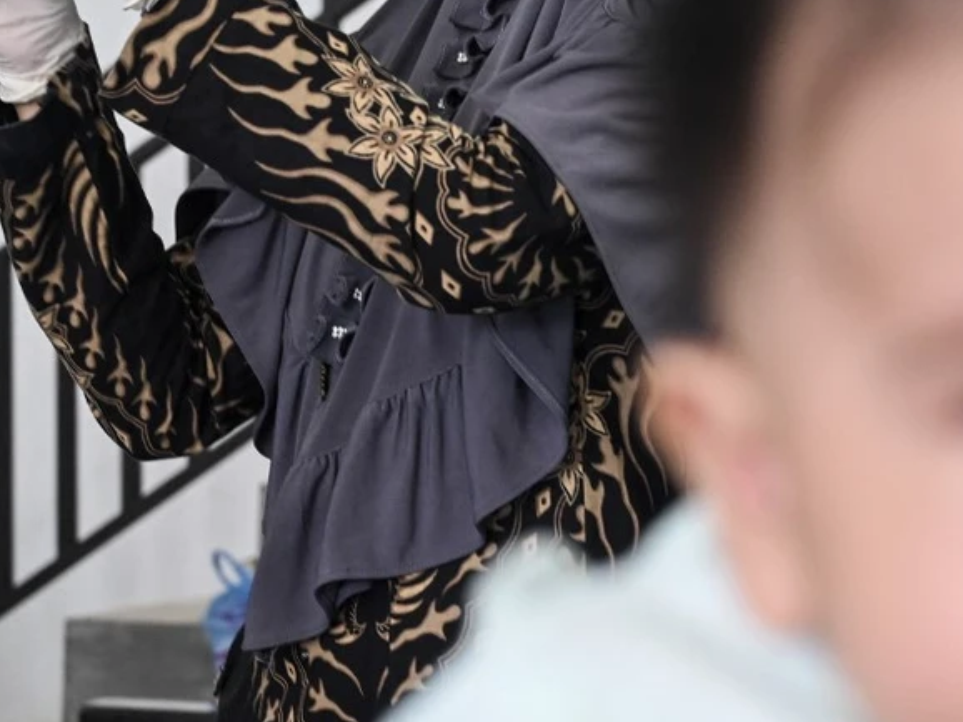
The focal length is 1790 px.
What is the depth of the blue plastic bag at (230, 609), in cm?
283.4
